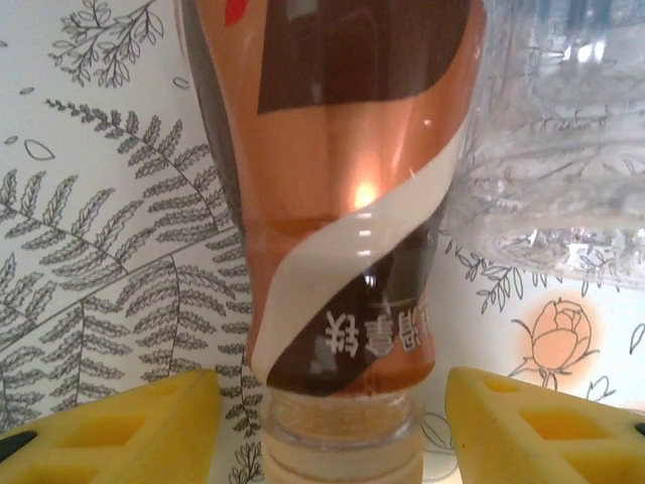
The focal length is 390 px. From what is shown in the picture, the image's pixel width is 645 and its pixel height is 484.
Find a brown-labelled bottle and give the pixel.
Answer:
(343, 201)

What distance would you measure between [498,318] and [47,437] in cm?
9.9

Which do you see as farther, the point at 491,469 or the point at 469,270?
the point at 469,270

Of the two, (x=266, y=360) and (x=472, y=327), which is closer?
(x=266, y=360)

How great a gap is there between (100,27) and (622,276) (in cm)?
15.6

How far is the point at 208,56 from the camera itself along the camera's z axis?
5.7cm

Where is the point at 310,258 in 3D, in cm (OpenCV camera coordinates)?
(-0.2, 0.2, 6.0)

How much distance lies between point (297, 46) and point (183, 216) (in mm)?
61

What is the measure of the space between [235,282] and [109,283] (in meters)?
0.03

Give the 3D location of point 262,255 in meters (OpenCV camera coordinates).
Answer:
(-0.010, 0.002, 0.062)

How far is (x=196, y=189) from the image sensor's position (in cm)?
10.1

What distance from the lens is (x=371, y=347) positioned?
63mm

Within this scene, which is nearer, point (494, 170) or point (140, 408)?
point (140, 408)

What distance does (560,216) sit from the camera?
106 millimetres

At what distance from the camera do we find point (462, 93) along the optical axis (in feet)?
0.20

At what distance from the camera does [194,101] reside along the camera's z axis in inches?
4.05

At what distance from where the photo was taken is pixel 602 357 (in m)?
0.10

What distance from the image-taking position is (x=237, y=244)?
10.0 centimetres
